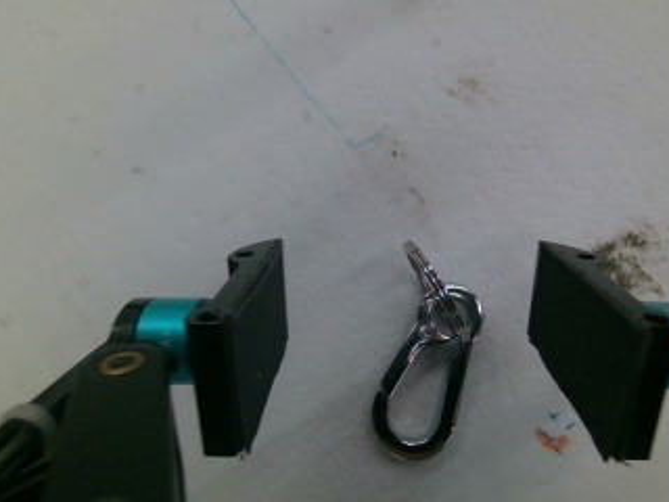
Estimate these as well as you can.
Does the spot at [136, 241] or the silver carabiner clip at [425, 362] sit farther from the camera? The spot at [136, 241] is further.
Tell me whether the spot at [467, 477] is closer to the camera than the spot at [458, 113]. yes
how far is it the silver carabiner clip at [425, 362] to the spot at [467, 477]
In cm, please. I get 3.2 centimetres.
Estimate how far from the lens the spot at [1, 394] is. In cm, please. Roughly 14.2 centimetres.
